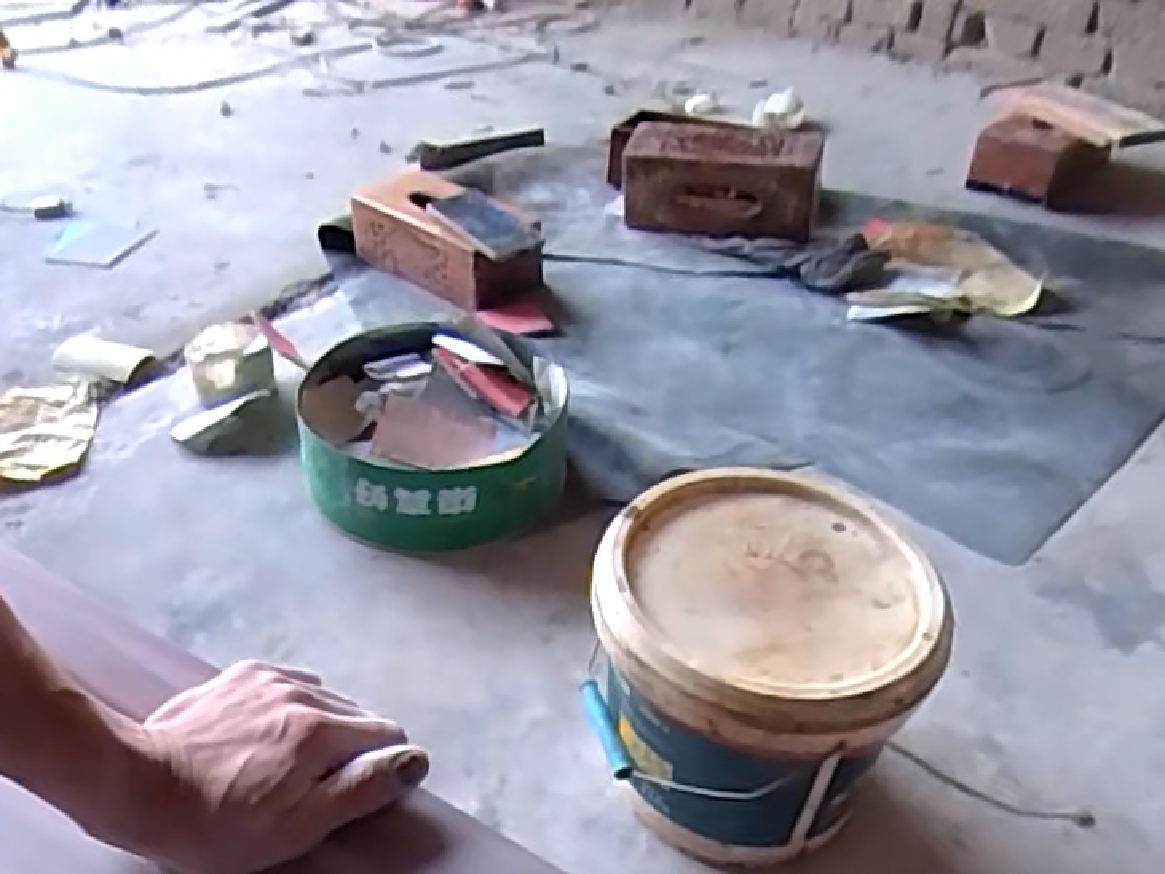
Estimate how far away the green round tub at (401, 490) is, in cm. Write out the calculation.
Opposite edges: (298, 436), (565, 436)
Physical size ≈ 27.6 cm
Size in the image = 565 − 298 = 267 px
Focal length ≈ 1010 px
Depth = focal length × physical size / size in the image = 1010 × 27.6 / 267 = 104.4 cm
